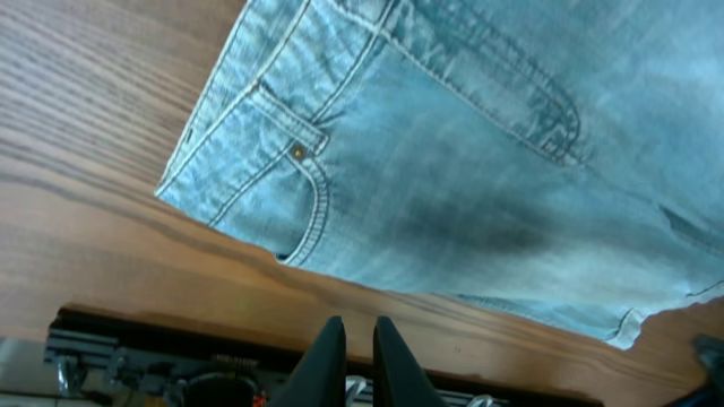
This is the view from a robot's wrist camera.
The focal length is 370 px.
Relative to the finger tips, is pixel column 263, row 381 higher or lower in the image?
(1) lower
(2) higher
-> 1
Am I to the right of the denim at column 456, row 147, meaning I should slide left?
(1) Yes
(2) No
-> 2
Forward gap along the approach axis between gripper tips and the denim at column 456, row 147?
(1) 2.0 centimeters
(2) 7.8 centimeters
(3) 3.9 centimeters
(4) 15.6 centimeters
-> 4
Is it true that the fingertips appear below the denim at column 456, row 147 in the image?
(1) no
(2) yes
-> 2
